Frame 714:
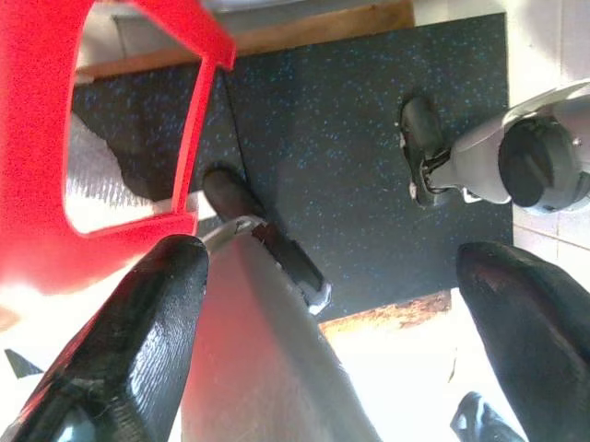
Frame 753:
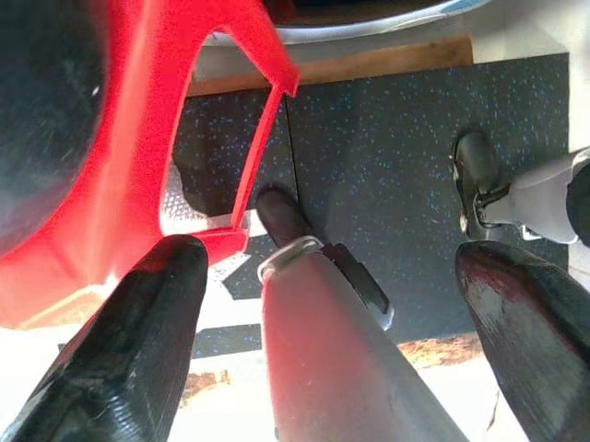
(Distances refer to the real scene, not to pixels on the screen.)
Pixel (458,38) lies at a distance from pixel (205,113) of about forty-eight centimetres.
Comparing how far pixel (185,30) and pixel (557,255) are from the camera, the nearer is pixel (185,30).
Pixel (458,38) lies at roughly sixty-eight centimetres from the camera.
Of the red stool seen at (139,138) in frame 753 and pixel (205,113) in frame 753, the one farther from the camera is pixel (205,113) in frame 753.
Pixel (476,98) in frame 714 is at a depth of sixty-six centimetres.
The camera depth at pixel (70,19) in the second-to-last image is twenty-two centimetres.
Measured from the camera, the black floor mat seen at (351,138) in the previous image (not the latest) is sixty-four centimetres away.
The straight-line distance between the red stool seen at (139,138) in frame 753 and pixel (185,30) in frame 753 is eight centimetres.
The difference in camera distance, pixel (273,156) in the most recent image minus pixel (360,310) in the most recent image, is forty-four centimetres.
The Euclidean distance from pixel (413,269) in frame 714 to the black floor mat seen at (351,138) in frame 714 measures twenty-eight centimetres.
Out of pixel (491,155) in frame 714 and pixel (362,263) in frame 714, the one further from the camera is pixel (362,263) in frame 714.
